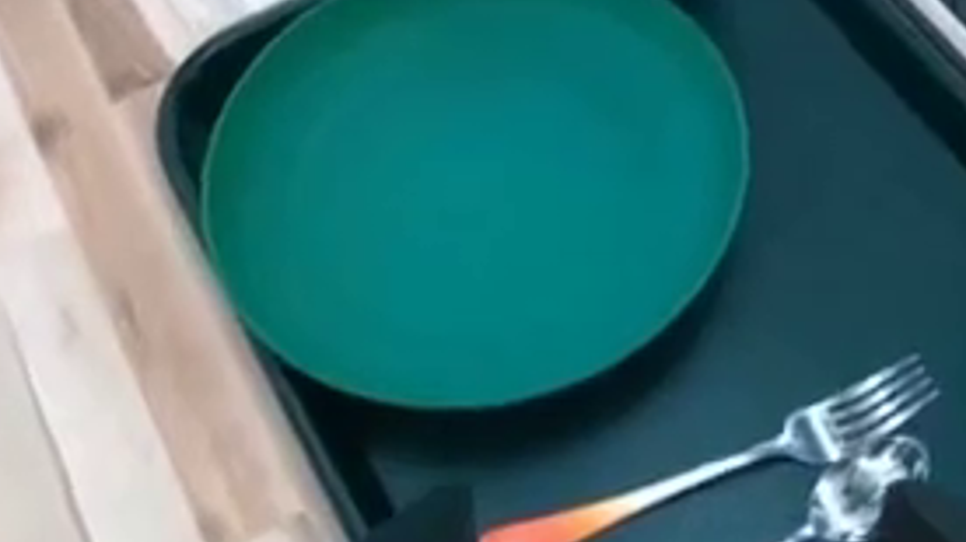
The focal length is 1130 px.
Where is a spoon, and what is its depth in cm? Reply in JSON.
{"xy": [852, 487], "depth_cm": 47.7}
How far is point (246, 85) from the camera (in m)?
0.555
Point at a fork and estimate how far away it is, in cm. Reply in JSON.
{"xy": [859, 417], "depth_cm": 49.2}
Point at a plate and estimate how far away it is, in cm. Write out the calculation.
Pixel: (477, 162)
Edge pixels: (204, 180), (747, 180)
Apparent size = 747 - 204 = 543 px
True size ≈ 25.5 cm
Depth = focal length × true size / apparent size = 1130 × 25.5 / 543 = 53.1 cm
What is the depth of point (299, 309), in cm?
52.3
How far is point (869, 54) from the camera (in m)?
0.578
